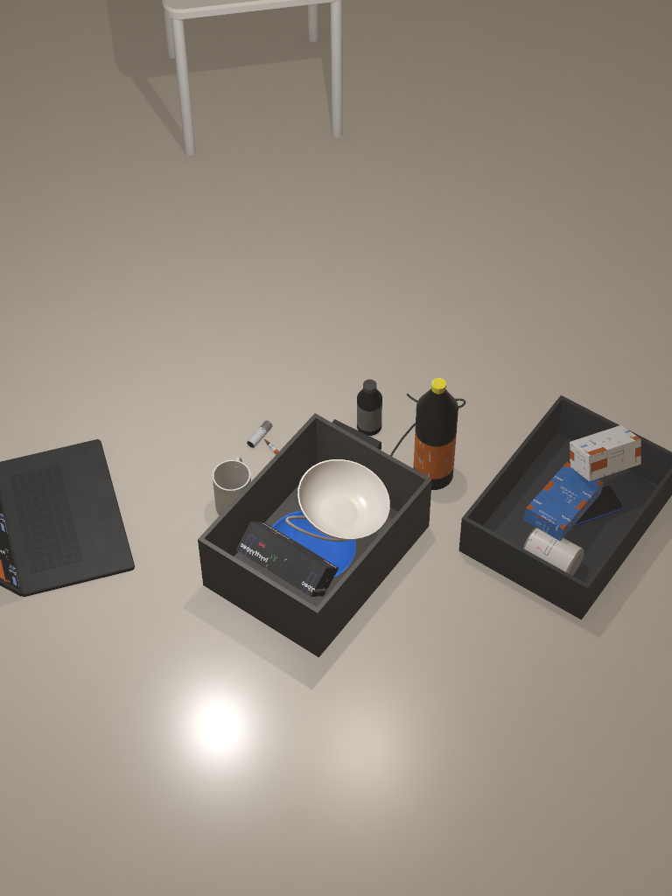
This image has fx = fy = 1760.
depth of the laptop near x=59, y=521 ... 3.76 m
the box near x=562, y=502 - width ... 0.10 m
true width of the bowl near x=343, y=500 ... 0.19 m
distance the box near x=562, y=502 to the bowl near x=343, y=500 ... 0.46 m
